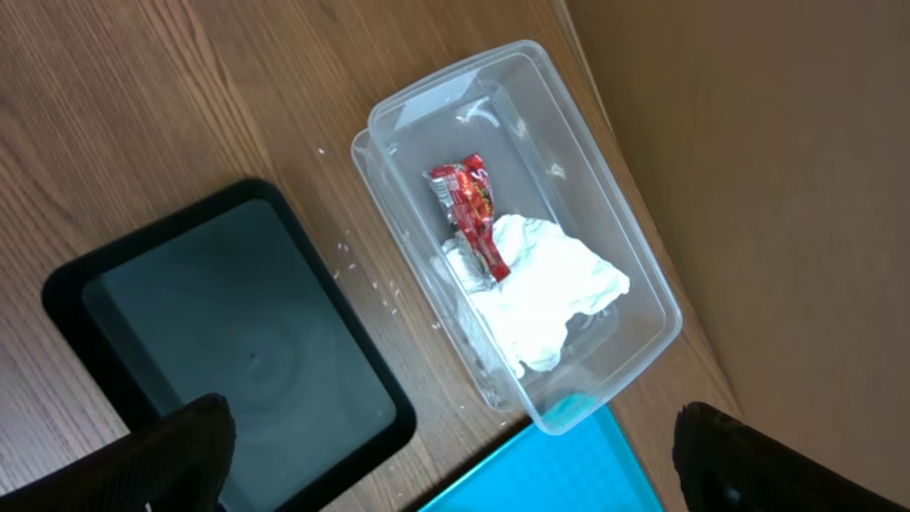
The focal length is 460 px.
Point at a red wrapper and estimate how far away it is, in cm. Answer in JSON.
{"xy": [459, 179], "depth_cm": 46.8}
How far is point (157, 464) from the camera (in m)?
0.07
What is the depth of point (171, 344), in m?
0.39
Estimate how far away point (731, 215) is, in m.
0.49
